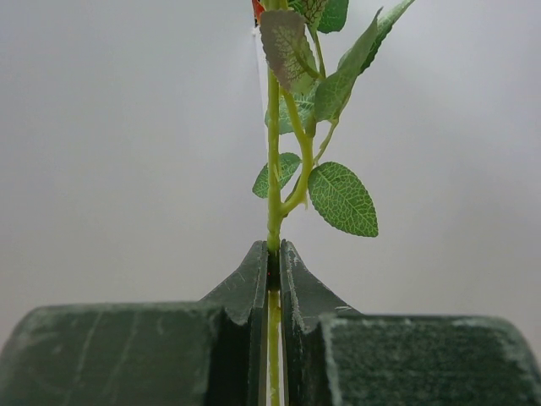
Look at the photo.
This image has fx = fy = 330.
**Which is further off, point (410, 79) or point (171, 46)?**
Comparing how far point (410, 79) and point (171, 46) are from the camera, the farther is point (171, 46).

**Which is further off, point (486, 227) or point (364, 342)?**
Comparing how far point (486, 227) and point (364, 342) are from the camera, the farther is point (486, 227).

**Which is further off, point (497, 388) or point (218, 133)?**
Comparing how far point (497, 388) and point (218, 133) are from the camera, the farther is point (218, 133).

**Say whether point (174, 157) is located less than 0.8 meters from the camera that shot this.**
yes

